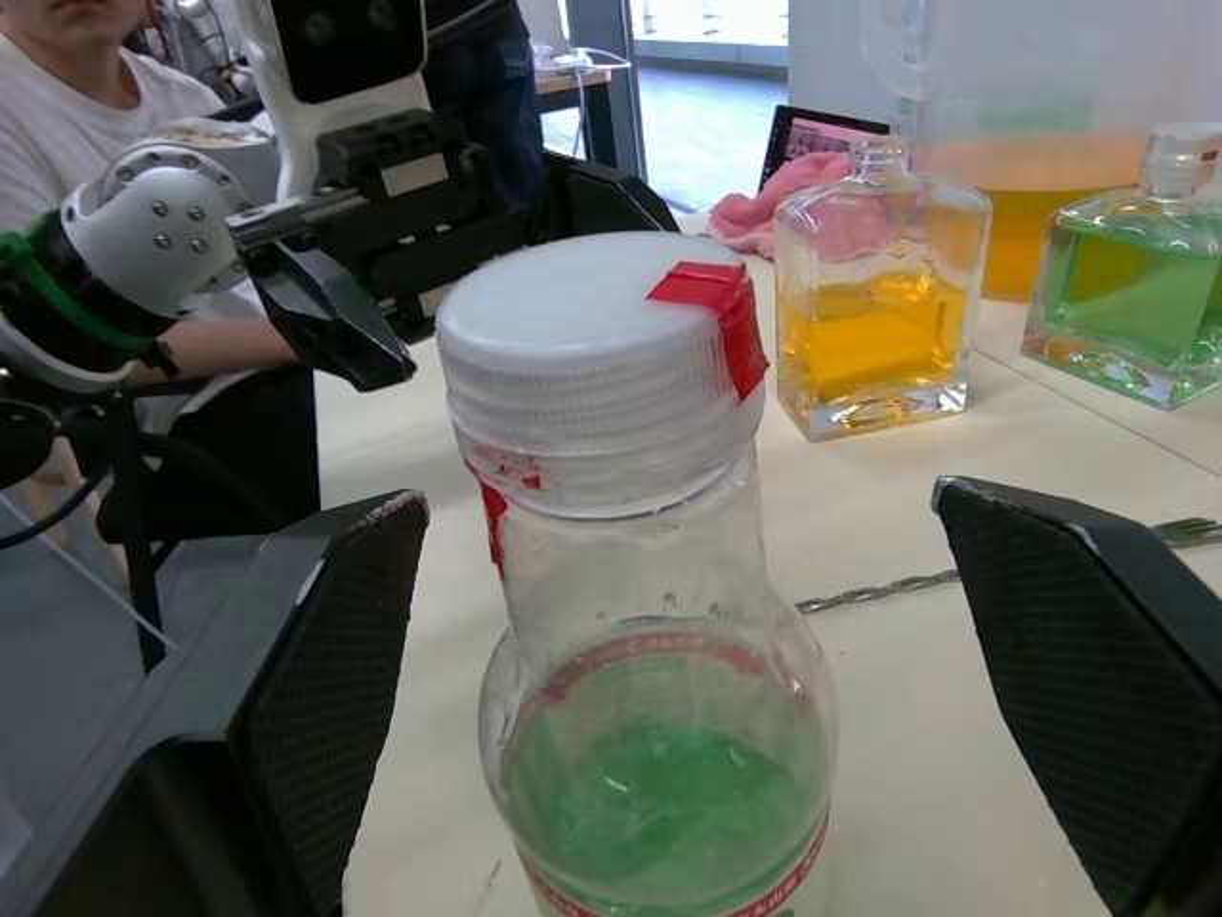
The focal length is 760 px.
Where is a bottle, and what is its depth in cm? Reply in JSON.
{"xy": [881, 249], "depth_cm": 35.5}
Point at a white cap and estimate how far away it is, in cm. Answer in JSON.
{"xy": [596, 392], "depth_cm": 7.4}
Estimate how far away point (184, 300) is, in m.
0.299
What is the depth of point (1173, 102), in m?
0.435
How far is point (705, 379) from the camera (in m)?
0.077
